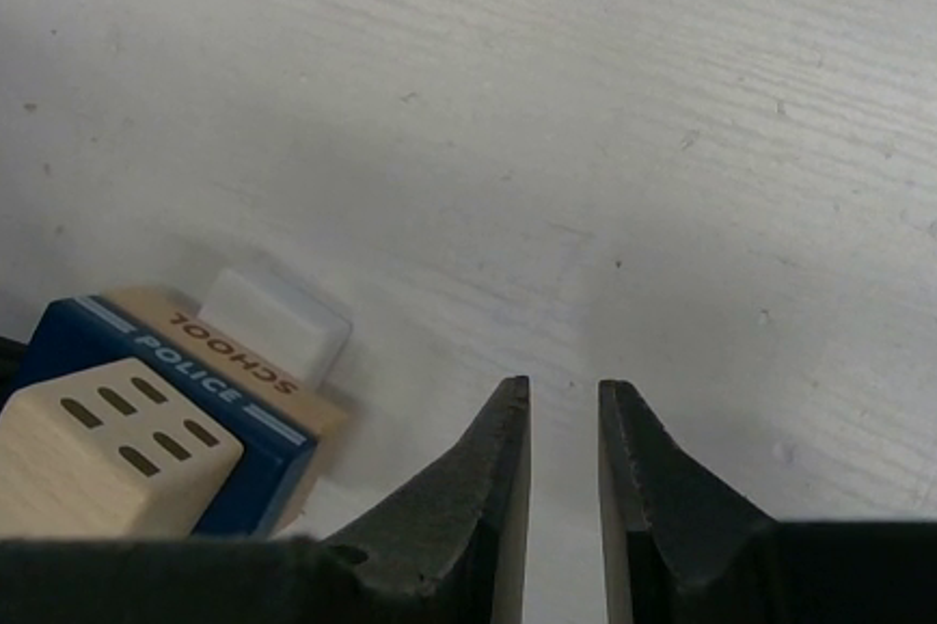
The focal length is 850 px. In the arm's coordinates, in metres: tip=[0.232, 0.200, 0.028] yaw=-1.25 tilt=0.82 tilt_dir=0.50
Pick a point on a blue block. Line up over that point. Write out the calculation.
Blue block: at (80, 333)
Going straight down, the gripper lands at: (607, 346)
Error right in the picture ≈ -0.098 m
Error up in the picture ≈ 0.006 m
Picture right, in the arm's axes = (cos(yaw), sin(yaw)) = (cos(-1.25), sin(-1.25)) = (0.315, -0.949)
Picture up, in the arm's axes = (-sin(yaw), cos(yaw)) = (0.949, 0.315)
Move = error right × picture right + error up × picture up = -0.098 × (0.315, -0.949) + 0.006 × (0.949, 0.315) = (-0.025, 0.095) m
New position = tip + move = (0.232, 0.200) + (-0.025, 0.095) = (0.207, 0.295) m
Length of the move = √((-0.025)² + 0.095²) = 0.098 m
Lined up before the move (within 0.02 m)? 0.098 ≥ 0.02, so no
